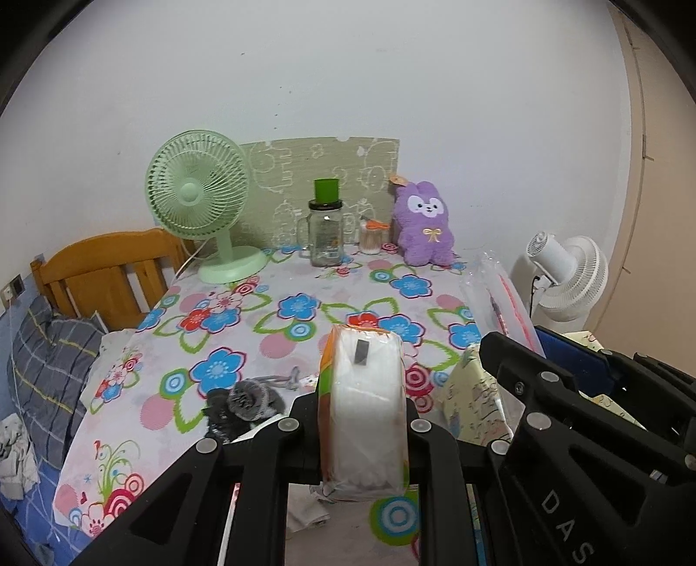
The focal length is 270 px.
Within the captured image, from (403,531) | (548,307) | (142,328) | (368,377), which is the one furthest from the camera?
(548,307)

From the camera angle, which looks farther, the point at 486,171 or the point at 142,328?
the point at 486,171

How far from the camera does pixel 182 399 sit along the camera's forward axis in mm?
280

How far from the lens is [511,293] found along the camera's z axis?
12.5 cm

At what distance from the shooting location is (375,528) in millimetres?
171

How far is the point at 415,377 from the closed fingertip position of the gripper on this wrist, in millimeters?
217

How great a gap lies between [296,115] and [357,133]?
155 mm

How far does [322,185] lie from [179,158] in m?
0.29

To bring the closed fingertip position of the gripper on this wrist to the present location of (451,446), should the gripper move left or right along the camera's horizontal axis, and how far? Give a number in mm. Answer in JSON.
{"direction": "right", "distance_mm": 28}

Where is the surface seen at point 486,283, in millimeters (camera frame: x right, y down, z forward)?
(75, -12, 135)

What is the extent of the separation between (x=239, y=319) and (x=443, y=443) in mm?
418

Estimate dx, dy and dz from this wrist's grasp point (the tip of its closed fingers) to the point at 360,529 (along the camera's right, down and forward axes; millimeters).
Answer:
(9, 159, 41)

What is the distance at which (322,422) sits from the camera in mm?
73

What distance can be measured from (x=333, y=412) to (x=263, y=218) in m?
0.67

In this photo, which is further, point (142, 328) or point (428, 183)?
point (428, 183)

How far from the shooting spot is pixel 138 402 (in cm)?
26.1

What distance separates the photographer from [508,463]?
0.165 ft

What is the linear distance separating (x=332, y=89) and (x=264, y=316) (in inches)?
21.32

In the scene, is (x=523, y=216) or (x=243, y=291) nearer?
(x=243, y=291)

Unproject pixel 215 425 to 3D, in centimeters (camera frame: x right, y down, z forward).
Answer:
(-13.2, 11.8, 21.9)

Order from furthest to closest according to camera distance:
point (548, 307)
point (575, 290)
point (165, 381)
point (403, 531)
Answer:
point (548, 307) → point (575, 290) → point (165, 381) → point (403, 531)

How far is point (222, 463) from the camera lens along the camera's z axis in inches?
2.42

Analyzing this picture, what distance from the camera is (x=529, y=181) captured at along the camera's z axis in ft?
2.08

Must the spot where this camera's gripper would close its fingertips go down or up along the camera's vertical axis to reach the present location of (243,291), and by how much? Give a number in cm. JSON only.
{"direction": "up", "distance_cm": 6.1}

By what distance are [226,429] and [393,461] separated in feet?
0.73

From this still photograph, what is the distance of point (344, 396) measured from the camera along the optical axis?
74mm

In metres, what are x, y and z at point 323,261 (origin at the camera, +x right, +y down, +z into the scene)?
(-0.059, -0.095, 0.574)
